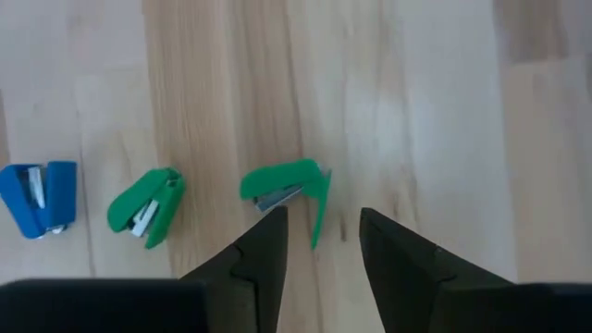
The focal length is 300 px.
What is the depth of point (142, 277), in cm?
16.7
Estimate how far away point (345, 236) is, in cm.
15.1
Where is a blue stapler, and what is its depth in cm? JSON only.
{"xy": [38, 186], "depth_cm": 15.2}
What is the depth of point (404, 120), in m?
0.146
